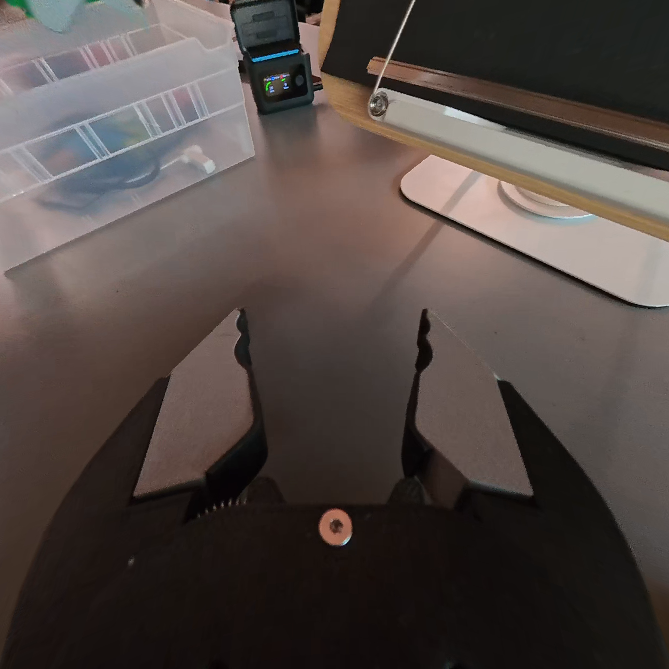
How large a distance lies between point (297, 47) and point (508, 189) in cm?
30.0

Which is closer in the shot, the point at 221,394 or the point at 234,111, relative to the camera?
the point at 221,394

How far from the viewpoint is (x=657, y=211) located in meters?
0.113

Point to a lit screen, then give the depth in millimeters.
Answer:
(280, 86), 342 millimeters

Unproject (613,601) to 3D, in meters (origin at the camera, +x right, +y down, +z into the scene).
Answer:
(0.044, 0.043, 0.045)

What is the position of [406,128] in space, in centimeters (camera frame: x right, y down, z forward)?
(4.1, -11.6, 15.8)

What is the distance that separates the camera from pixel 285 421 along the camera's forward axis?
0.169m

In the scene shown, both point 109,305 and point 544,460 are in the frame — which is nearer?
point 544,460

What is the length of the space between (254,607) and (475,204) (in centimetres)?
29.0

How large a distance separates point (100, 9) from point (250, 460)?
50.1 cm

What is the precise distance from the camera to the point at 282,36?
1.137 feet

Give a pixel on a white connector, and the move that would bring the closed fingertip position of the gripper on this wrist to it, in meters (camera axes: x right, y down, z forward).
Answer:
(199, 159), offset (-0.137, -0.163, 0.132)

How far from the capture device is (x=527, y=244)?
8.64 inches

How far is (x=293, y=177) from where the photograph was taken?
11.52 inches

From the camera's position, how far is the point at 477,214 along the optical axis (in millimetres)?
240

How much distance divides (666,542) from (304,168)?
370 mm

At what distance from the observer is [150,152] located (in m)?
0.254

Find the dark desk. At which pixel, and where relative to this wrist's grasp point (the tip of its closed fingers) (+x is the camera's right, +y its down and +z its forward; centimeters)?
[325, 253], offset (-0.7, -5.4, 8.3)

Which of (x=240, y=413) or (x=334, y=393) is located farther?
(x=334, y=393)

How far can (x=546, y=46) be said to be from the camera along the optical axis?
12.8 cm
